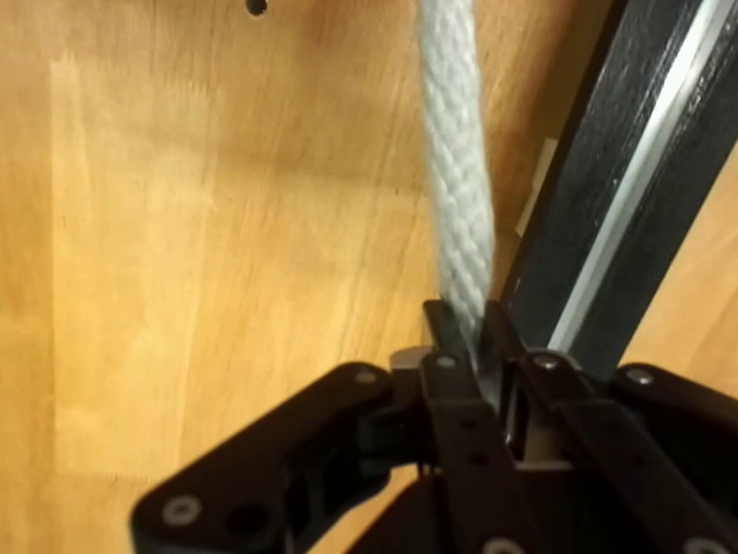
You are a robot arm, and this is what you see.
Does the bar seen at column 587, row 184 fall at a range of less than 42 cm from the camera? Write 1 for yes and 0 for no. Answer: 1
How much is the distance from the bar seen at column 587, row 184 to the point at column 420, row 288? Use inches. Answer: It's about 4.5 in.
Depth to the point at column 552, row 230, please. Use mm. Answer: Its depth is about 248 mm.
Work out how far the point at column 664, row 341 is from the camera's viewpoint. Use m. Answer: Maybe 0.354 m.
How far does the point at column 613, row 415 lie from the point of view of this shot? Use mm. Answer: 100 mm.
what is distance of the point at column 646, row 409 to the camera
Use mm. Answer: Close to 114 mm.
